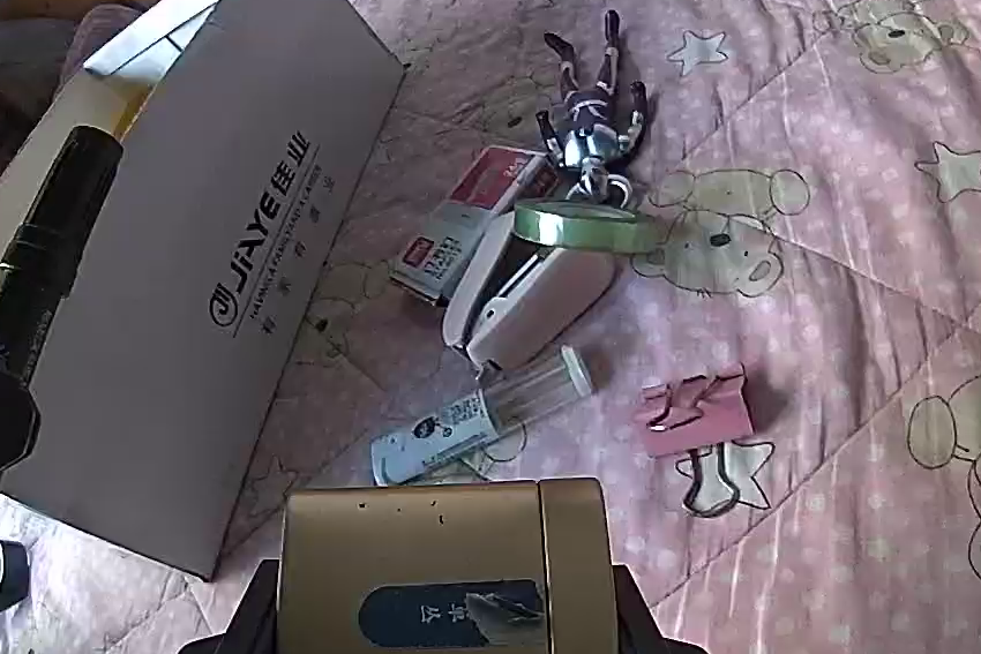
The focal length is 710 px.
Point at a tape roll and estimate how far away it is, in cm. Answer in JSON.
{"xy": [589, 223], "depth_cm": 21.1}
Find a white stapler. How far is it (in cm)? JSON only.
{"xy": [543, 295], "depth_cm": 22.7}
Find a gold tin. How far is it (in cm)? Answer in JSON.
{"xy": [444, 624], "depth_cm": 9.8}
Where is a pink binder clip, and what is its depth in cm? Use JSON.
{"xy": [701, 416], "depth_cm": 19.4}
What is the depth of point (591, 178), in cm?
24.9
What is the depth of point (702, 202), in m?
0.23
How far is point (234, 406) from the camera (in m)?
0.29
